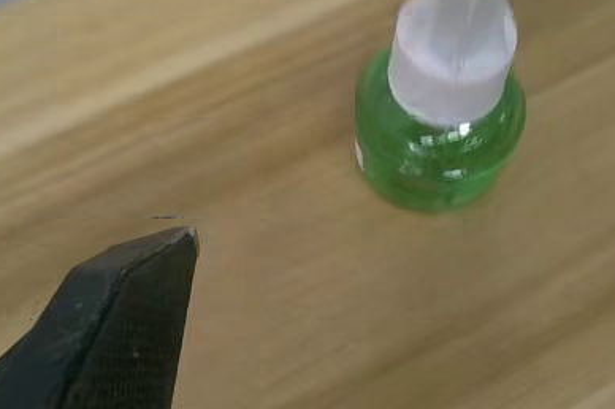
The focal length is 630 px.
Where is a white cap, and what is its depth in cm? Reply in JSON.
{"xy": [454, 43], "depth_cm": 12.4}
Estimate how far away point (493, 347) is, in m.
0.163
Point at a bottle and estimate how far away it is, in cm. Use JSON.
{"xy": [441, 110], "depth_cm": 13.8}
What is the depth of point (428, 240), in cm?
17.4
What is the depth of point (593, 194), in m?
0.180
